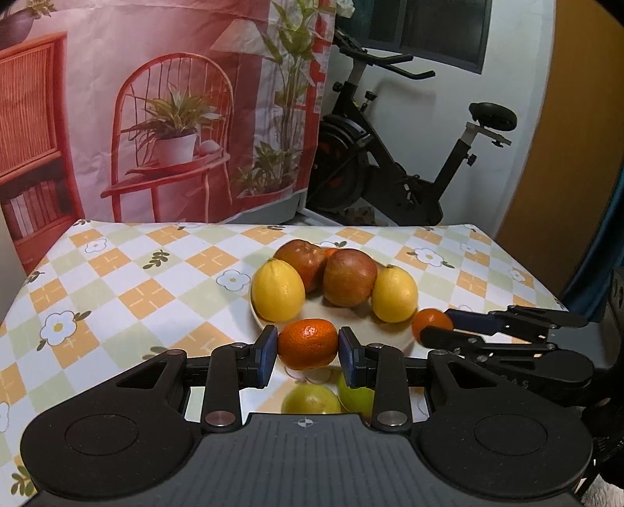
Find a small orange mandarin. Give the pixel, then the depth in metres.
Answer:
(307, 337), 0.142 metres

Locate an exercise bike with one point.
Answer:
(389, 164)

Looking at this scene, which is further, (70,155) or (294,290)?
(70,155)

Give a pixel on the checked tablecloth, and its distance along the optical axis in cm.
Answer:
(137, 296), 31.9 cm

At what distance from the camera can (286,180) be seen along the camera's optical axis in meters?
1.264

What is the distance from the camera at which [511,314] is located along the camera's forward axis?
8.53 inches

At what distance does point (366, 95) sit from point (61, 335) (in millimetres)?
1356

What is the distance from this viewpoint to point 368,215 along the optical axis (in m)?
1.524

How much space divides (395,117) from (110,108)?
4.403 feet

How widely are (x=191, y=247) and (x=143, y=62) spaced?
1.803ft

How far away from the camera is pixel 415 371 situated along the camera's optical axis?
0.095 meters

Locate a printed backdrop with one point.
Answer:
[176,117]

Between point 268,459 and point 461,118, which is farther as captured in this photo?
point 461,118

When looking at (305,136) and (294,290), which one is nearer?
(294,290)

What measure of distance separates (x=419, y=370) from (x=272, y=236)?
402 mm

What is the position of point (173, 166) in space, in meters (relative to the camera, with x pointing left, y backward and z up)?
(0.396, -0.777, 0.292)

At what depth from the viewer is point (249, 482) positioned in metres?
0.041

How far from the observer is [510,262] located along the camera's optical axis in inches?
20.12

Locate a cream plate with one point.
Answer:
(393, 339)

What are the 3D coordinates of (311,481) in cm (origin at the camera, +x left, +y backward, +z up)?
(-0.1, -4.2, -3.9)

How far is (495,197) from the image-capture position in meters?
1.236

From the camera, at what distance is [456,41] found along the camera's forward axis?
3.446ft
